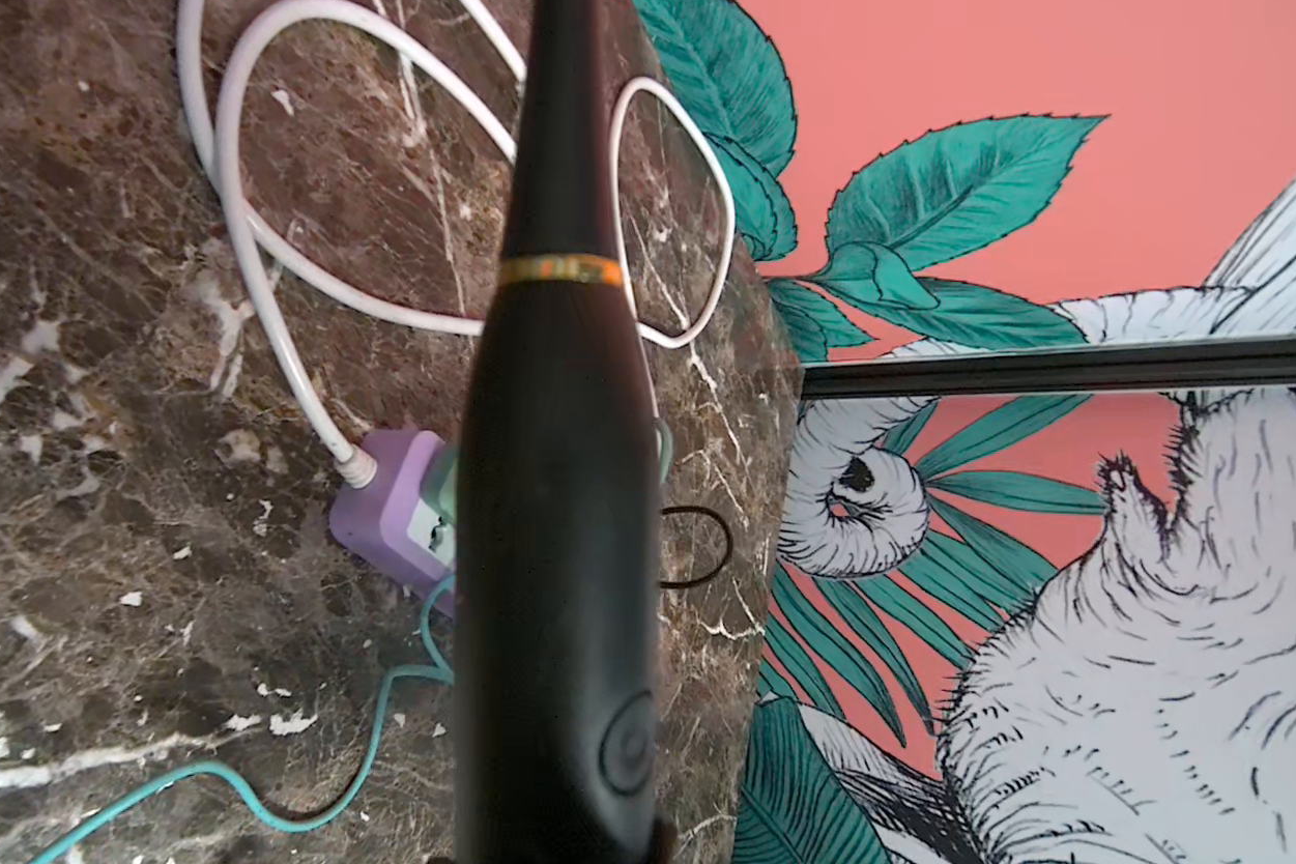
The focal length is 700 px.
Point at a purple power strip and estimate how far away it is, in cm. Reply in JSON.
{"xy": [385, 522], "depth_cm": 26.7}
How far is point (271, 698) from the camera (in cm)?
26.4
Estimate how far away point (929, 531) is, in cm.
77.3
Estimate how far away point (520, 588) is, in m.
0.071
